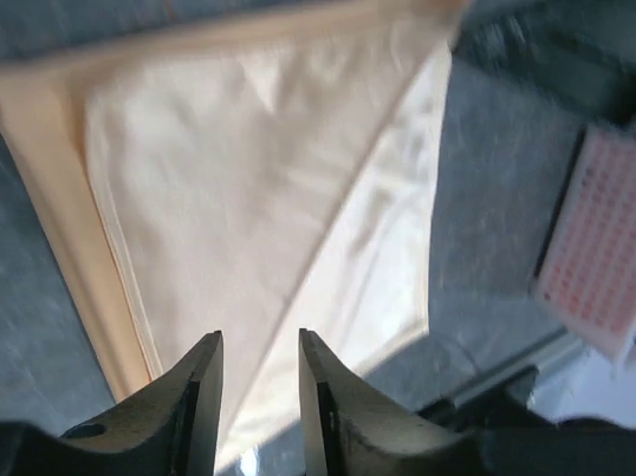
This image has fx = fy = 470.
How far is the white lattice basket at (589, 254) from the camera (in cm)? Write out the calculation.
Actual size ≈ 19.3 cm
Edge pixels: (584, 129), (584, 338)
Size in pixels = 338 - 129 = 209 px
Distance from the camera = focal length · actual size / size in pixels = 470 · 19.3 / 209 = 43.4 cm
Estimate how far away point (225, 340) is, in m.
0.26
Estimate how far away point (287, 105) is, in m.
0.22
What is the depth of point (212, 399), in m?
0.09
